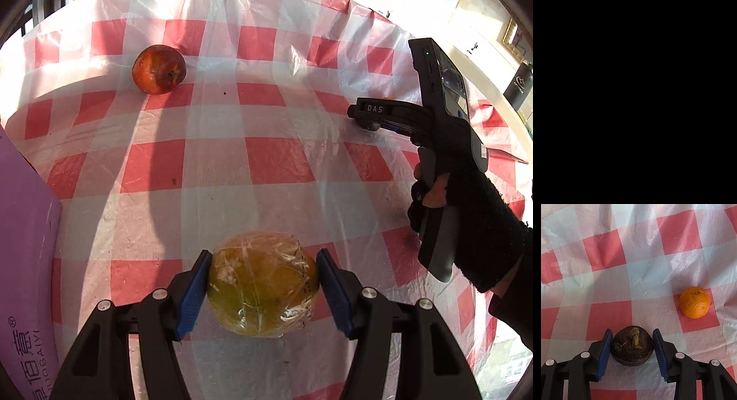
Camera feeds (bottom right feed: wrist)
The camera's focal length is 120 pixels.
Query: What's the distance to the orange at 694,302 from the camera position? Answer in a sentence.
Result: In this image, the depth of the orange at 694,302 is roughly 12.4 cm.
Query: depth from camera for the dark brown fruit at 632,347
Answer in a sentence.
Result: The z-distance from the camera to the dark brown fruit at 632,347 is 9.8 cm.
Query: The point at 579,260: more than 7 cm from the lens or not? Write 1 for yes and 0 for no.
Result: 1
Query: does the camera sit more than 8 cm from the point at 727,302
Write 1 for yes and 0 for no.
Result: 1
